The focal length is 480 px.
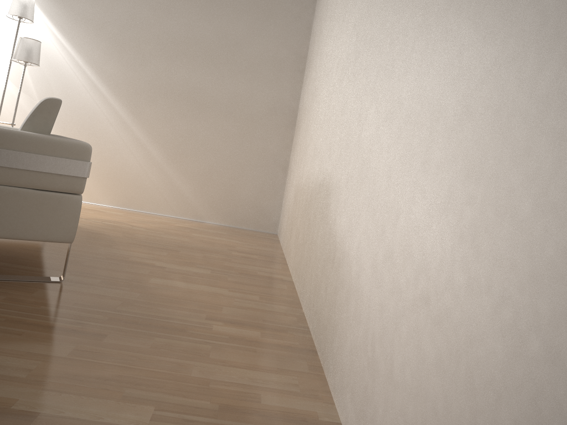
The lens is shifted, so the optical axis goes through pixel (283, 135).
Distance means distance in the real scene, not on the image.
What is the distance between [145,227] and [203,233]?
45 cm

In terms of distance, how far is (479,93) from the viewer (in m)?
0.75

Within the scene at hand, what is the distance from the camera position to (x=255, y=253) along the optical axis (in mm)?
3379

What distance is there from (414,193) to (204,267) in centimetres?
195

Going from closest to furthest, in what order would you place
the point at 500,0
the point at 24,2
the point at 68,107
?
1. the point at 500,0
2. the point at 24,2
3. the point at 68,107

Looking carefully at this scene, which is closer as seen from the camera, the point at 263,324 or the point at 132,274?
the point at 263,324

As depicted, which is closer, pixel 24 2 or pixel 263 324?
pixel 263 324

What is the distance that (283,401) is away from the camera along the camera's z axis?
4.18 feet

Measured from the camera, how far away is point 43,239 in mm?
1810

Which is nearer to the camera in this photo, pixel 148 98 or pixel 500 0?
pixel 500 0

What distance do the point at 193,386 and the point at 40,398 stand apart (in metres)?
0.37

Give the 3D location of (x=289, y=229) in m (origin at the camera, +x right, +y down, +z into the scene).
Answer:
(0.04, 0.68, 3.48)

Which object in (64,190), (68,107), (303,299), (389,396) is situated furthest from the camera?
(68,107)

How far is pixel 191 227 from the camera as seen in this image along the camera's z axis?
161 inches

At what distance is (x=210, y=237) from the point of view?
3.74 metres

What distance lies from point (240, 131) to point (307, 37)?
111cm

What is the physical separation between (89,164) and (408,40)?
131cm

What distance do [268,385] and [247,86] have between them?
349cm

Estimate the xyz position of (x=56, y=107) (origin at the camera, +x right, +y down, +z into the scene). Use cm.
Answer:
(-92, -11, 196)

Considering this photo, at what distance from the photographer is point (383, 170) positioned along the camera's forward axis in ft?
4.04

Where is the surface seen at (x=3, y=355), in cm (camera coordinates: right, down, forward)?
(-73, 58, 126)

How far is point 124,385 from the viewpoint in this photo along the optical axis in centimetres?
121

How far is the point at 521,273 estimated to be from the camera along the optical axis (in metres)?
0.56
